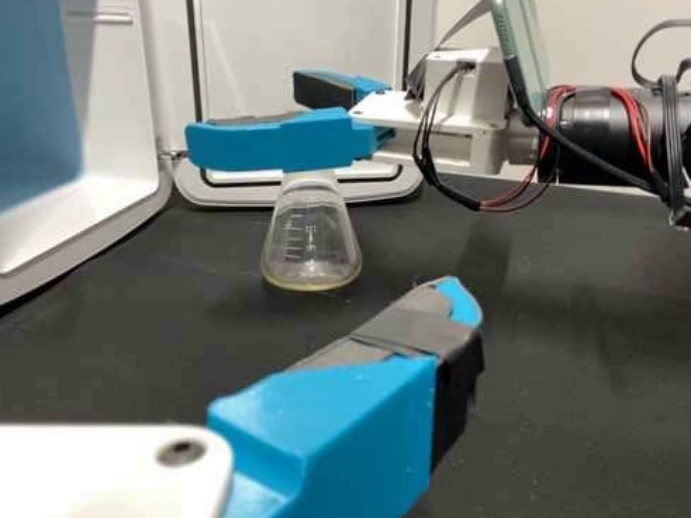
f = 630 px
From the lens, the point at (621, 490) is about 31.5 cm away.
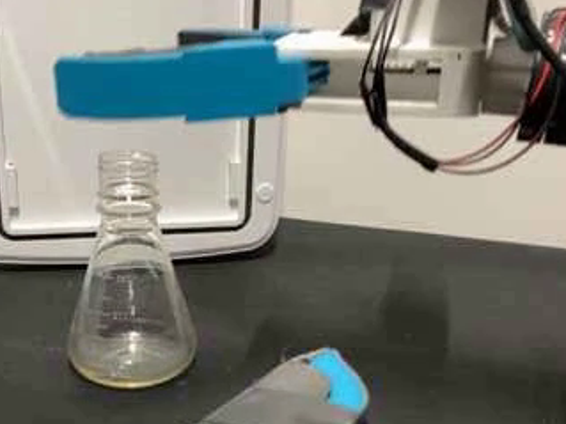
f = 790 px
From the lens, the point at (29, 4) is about 58.5 cm away.
